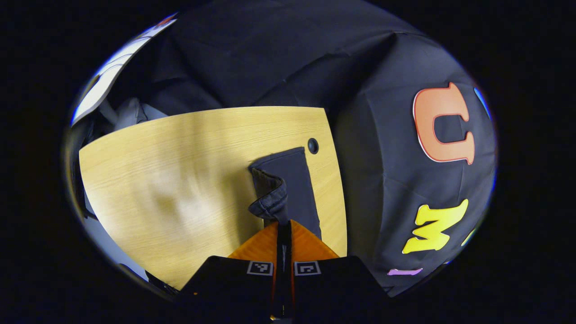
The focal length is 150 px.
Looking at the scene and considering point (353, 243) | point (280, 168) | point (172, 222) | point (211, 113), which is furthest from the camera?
point (353, 243)

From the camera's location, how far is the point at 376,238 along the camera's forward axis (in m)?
0.503

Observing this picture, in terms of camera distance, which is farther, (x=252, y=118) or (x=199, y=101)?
(x=199, y=101)

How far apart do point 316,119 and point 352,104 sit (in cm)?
15.0

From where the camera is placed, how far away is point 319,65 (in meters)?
0.449

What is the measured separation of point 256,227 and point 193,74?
0.814m

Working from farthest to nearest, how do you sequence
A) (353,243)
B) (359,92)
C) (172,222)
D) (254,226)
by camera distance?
(353,243) → (359,92) → (254,226) → (172,222)

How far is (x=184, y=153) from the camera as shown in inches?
8.13

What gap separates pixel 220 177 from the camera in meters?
0.253

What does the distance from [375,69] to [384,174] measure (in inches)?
16.94

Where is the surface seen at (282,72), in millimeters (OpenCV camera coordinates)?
(-20, -461, 513)

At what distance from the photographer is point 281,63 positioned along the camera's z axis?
461 millimetres

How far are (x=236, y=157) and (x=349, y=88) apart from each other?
1.571ft

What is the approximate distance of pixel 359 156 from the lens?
0.484 meters

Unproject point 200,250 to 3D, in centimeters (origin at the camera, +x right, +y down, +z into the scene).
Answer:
(-17.0, 19.1, 19.8)

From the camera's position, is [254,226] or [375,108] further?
[375,108]

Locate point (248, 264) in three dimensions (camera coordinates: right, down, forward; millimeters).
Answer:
(-22, 65, 62)

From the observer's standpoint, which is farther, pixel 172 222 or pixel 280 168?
pixel 280 168

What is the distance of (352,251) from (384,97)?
34.01 inches

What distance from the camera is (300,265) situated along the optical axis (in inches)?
2.48

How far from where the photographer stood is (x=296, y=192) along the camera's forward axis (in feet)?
1.255

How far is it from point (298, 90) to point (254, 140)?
1.457 feet

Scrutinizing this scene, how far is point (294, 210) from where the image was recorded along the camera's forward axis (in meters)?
0.371
